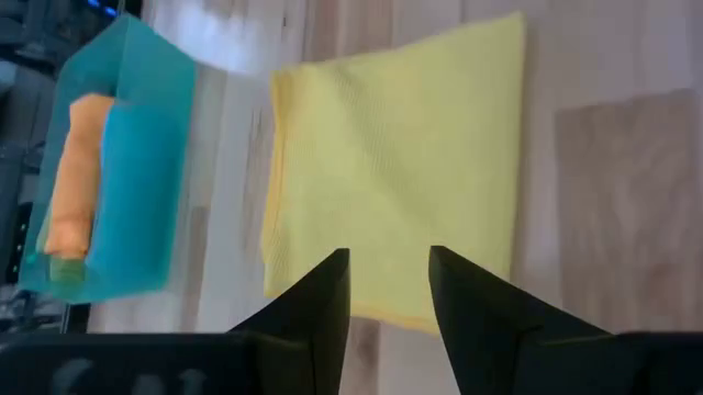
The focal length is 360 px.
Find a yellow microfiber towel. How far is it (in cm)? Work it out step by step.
Position in the image: (393, 165)
Endpoints: (382, 319), (401, 48)
Span in the image = √((401 − 382)² + (319 − 48)²) = 272 px
Physical span ≈ 15.1 cm
Distance from the camera = focal length × physical span ÷ span in the image = 360 × 15.1 ÷ 272 = 20.0 cm
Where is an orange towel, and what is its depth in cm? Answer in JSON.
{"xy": [74, 199], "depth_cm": 32.3}
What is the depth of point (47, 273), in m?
0.330
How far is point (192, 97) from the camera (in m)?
0.352
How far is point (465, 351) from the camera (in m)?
0.079
